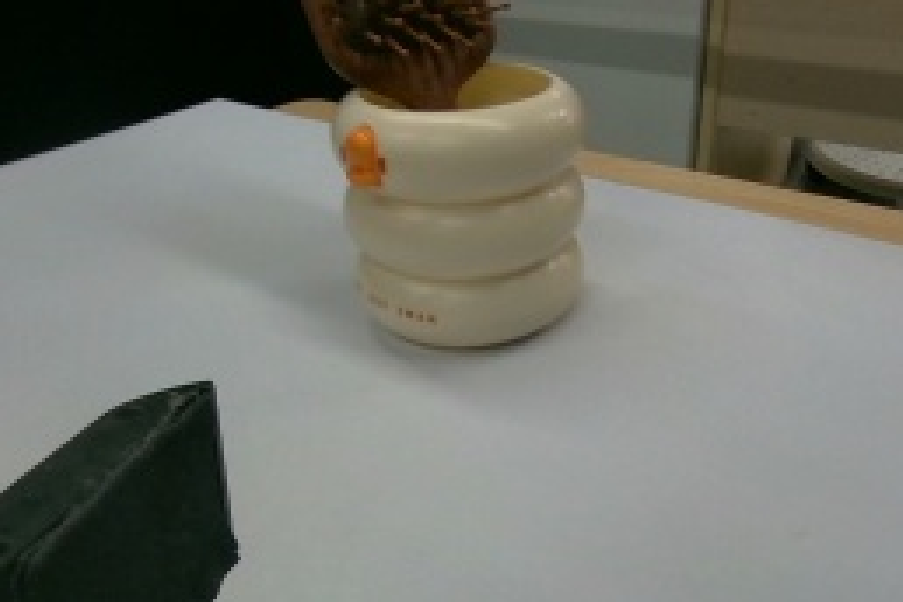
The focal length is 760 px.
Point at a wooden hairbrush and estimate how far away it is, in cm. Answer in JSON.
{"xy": [404, 5], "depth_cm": 29.2}
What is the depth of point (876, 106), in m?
1.31
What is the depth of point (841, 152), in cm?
189.9
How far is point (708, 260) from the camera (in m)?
0.38
